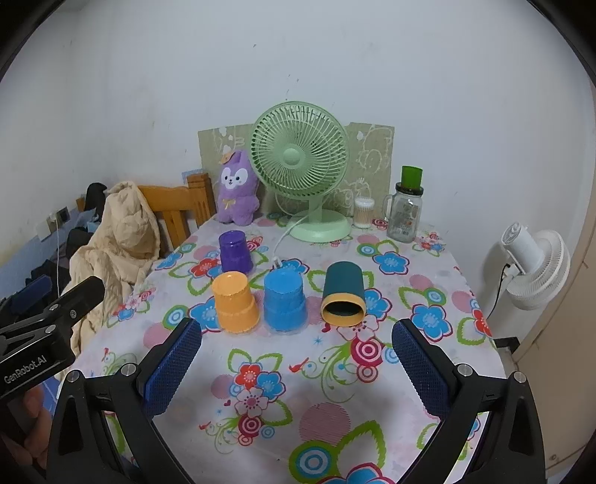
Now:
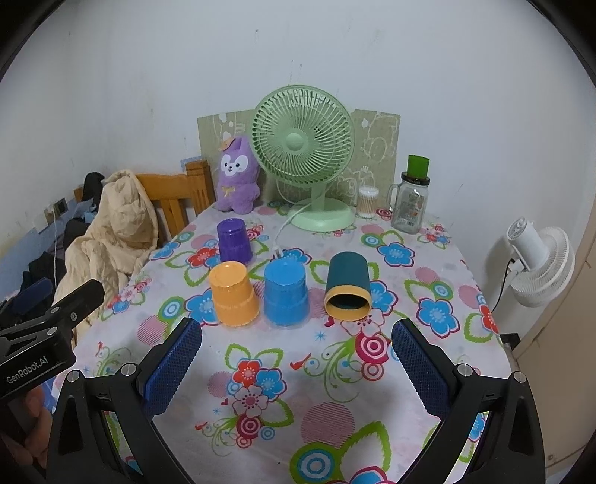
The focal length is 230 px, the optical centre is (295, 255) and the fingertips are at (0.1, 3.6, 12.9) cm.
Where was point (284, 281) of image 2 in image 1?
[283, 290]
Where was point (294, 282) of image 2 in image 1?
[292, 290]
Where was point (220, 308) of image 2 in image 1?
[222, 316]
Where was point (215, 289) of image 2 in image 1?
[218, 298]
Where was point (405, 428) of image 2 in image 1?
[400, 427]
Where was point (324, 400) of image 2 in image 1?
[321, 400]
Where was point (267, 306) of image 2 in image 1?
[267, 313]
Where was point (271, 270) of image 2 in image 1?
[270, 279]
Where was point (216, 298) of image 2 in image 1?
[219, 306]
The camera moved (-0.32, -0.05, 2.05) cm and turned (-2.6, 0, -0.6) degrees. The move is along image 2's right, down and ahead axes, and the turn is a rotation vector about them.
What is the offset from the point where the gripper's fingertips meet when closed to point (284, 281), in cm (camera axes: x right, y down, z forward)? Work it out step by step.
Same point in image 1: (283, 290)
Lens distortion: small
Corrected for the turn = (283, 290) rotated by (2.6, 0, 0.6) degrees = (283, 279)
Shift in y = 279 - 281 = -2 px, too small to triangulate
Estimated depth ~ 27.7 cm
Right of the camera = (x - centre x) * depth / focal length = (284 - 295) * 27.7 / 230 = -1.3 cm
Down from the camera = (y - centre y) * depth / focal length = (281 - 255) * 27.7 / 230 = 3.1 cm
Offset = (right, down, depth) - fingertips = (-1.3, 3.1, 27.7) - (0.1, 3.6, 12.9) = (-1.4, -0.5, 14.8) cm
Between the fingers? no
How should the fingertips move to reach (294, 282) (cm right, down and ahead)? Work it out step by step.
Same point in image 1: (292, 290)
Lens distortion: small
Corrected for the turn = (292, 290) rotated by (2.6, 0, 0.6) degrees = (292, 279)
Shift in y = 279 - 282 = -3 px, too small to triangulate
Estimated depth ~ 27.7 cm
Right of the camera = (x - centre x) * depth / focal length = (294 - 295) * 27.7 / 230 = -0.1 cm
Down from the camera = (y - centre y) * depth / focal length = (282 - 255) * 27.7 / 230 = 3.3 cm
Offset = (right, down, depth) - fingertips = (-0.1, 3.3, 27.7) - (0.1, 3.6, 12.9) = (-0.2, -0.3, 14.8) cm
Between the fingers? no
